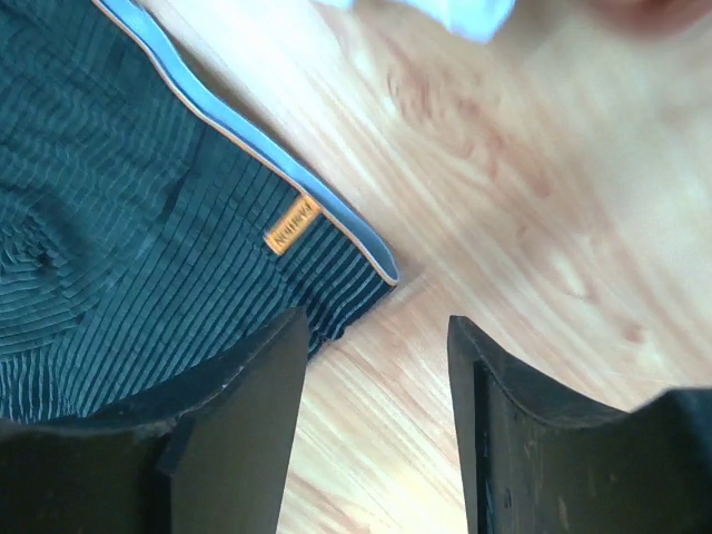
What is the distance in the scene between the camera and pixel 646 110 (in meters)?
0.176

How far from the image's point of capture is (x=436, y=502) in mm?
278

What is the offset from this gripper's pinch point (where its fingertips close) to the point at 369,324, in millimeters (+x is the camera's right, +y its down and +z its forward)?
(1, 11, 90)

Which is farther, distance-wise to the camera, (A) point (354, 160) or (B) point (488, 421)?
(A) point (354, 160)

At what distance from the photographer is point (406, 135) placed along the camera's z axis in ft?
0.654

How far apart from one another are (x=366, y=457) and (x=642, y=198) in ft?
0.649

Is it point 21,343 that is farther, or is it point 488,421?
point 21,343

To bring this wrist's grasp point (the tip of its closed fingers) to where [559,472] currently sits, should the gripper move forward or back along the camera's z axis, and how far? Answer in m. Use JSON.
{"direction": "back", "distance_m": 0.100}

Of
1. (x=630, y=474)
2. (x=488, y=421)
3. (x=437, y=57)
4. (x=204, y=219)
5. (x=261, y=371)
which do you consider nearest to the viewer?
(x=630, y=474)

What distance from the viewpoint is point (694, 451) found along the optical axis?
0.098 feet

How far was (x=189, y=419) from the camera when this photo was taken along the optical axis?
69 millimetres

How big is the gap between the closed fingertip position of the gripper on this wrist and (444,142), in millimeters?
90

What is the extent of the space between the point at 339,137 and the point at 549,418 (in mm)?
164

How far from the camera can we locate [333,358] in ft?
0.826

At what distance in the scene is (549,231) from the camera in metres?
0.202

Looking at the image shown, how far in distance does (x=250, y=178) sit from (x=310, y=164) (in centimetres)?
2.9

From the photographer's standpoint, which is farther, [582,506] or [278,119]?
[278,119]

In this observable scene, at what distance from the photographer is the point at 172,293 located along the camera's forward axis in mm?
253

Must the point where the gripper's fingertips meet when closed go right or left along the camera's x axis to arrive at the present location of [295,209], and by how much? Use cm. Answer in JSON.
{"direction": "left", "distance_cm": 3.4}

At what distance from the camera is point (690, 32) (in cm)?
16.3

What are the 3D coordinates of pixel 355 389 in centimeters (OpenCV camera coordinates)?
(0.0, 6.6, 25.7)

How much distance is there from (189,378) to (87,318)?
0.211 metres

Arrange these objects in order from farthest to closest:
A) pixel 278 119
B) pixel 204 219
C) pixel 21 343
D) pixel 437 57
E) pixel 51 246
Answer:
1. pixel 21 343
2. pixel 51 246
3. pixel 204 219
4. pixel 278 119
5. pixel 437 57

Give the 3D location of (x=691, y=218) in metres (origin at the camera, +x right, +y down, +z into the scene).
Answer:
(0.140, -0.020, 0.188)

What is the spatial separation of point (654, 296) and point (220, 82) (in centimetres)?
21.2

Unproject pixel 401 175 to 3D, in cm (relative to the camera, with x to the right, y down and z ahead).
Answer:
(2.0, -4.0, 20.7)

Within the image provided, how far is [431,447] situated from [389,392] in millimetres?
42
